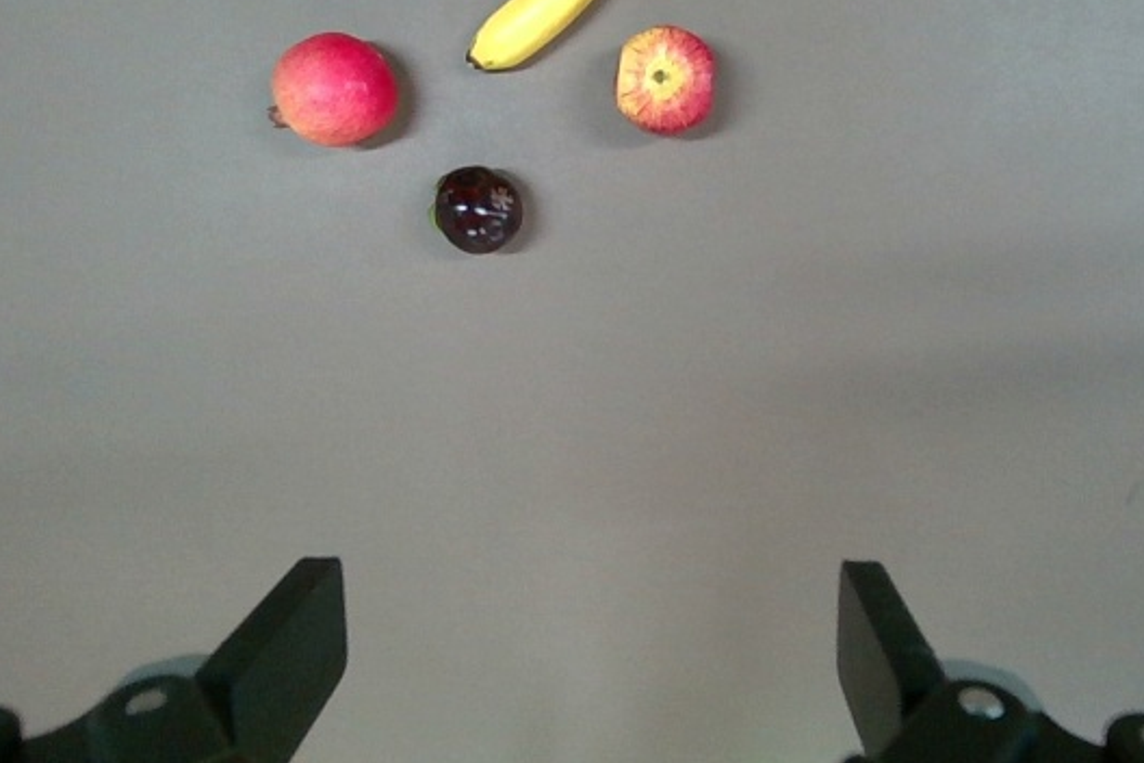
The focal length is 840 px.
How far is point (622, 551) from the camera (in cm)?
64.5
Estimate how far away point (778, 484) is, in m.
0.63
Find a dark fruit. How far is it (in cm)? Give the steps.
Pixel: (475, 200)
Endpoints: (434, 209), (521, 209)
Span in the image = 521 - 434 = 87 px
True span ≈ 5.8 cm
Distance = focal length · true span / span in the image = 840 · 5.8 / 87 = 56.0 cm
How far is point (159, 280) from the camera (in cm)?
63.5
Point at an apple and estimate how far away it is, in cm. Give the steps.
Pixel: (668, 66)
Endpoints: (661, 133), (669, 27)
Span in the image = √((669 - 661)² + (133 - 27)²) = 106 px
True span ≈ 6.7 cm
Distance = focal length · true span / span in the image = 840 · 6.7 / 106 = 53.1 cm
